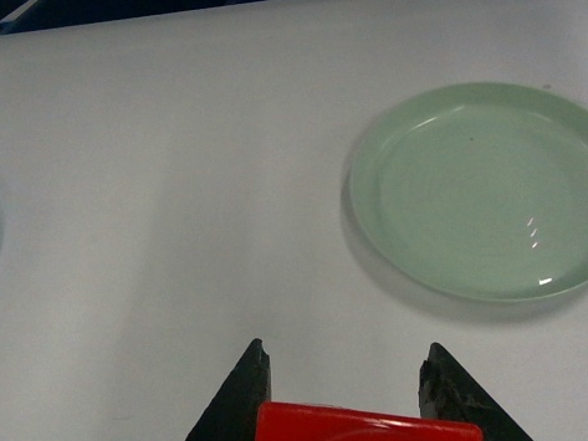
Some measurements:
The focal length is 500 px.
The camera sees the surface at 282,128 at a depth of 422 mm.
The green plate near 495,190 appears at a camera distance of 343 mm.
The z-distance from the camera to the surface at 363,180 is 358 mm.
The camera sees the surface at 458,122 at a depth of 383 mm.
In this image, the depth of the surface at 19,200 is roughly 420 mm.
